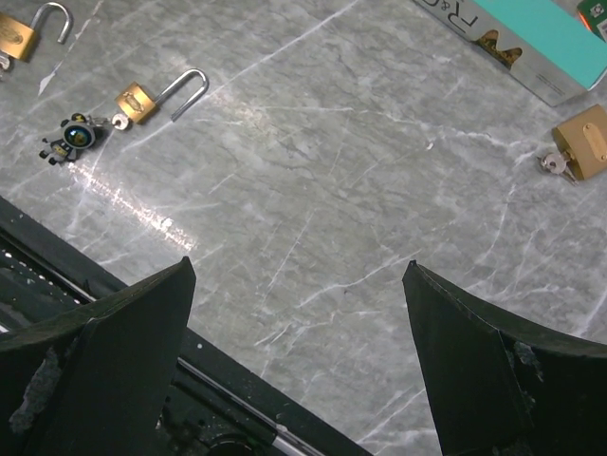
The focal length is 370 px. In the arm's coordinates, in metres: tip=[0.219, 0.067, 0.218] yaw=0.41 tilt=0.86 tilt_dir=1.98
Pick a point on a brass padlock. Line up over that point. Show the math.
Brass padlock: pixel (17, 37)
Spot straight below the gripper: (308, 242)
Offset right in the image ≈ -0.269 m
Offset up in the image ≈ 0.191 m
Image right, in the arm's axes = (cos(yaw), sin(yaw)) = (cos(0.41), sin(0.41)) = (0.917, 0.399)
Image up, in the arm's axes = (-sin(yaw), cos(yaw)) = (-0.399, 0.917)
Move = offset right * image right + offset up * image up = -0.269 * (0.917, 0.399) + 0.191 * (-0.399, 0.917) = (-0.323, 0.068) m
New position = tip + move = (0.219, 0.067) + (-0.323, 0.068) = (-0.104, 0.135) m
Distance to move = sqrt((-0.323)^2 + 0.068^2) = 0.330 m
Lined up to begin with (within 0.02 m)? 0.330 >= 0.02, so no
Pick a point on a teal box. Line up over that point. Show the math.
Teal box: pixel (542, 45)
Spot straight below the gripper: (308, 242)
Offset right in the image ≈ 0.198 m
Offset up in the image ≈ 0.167 m
Image right, in the arm's axes = (cos(yaw), sin(yaw)) = (cos(0.41), sin(0.41)) = (0.917, 0.399)
Image up, in the arm's axes = (-sin(yaw), cos(yaw)) = (-0.399, 0.917)
Move = offset right * image right + offset up * image up = 0.198 * (0.917, 0.399) + 0.167 * (-0.399, 0.917) = (0.115, 0.232) m
New position = tip + move = (0.219, 0.067) + (0.115, 0.232) = (0.334, 0.299) m
Distance to move = sqrt(0.115^2 + 0.232^2) = 0.259 m
Lined up to begin with (within 0.02 m)? 0.259 >= 0.02, so no
